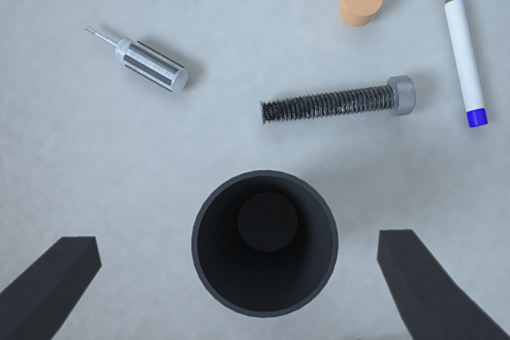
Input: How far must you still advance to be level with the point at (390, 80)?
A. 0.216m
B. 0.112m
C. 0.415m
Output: A
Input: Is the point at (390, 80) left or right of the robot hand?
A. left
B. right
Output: B
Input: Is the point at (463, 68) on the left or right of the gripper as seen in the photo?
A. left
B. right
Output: B
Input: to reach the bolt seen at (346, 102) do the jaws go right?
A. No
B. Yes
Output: B
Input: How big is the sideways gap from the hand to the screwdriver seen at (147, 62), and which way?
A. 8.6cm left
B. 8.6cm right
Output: A
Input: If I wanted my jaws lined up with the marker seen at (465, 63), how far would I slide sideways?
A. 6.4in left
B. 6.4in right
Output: B
